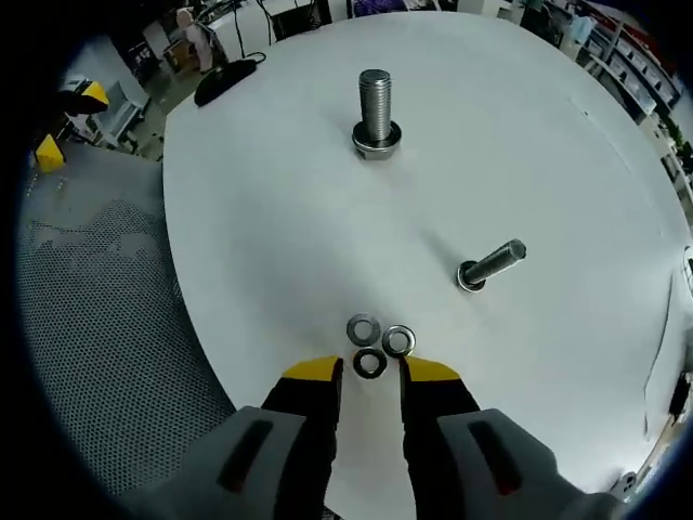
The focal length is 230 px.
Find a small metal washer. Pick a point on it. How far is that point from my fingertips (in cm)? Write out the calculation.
Where the fingertips would meet: pixel (381, 352), depth ≈ 12.8 cm
Small metal washer: pixel (397, 329), depth ≈ 12.6 cm
Ahead = object depth − fingertip depth = 12.6 − 12.8 = -0.2 cm
Right of the fingertips ≈ 0.9 cm
Down from the fingertips ≈ -1.5 cm
Total distance = √(ahead² + right² + down²) = √((-0.2)² + 0.9² + (-1.5)²) = 1.8 cm
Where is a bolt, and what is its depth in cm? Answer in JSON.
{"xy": [376, 135], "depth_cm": 14.0}
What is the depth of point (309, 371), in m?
0.086
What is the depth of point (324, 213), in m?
0.150
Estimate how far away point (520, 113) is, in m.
0.171
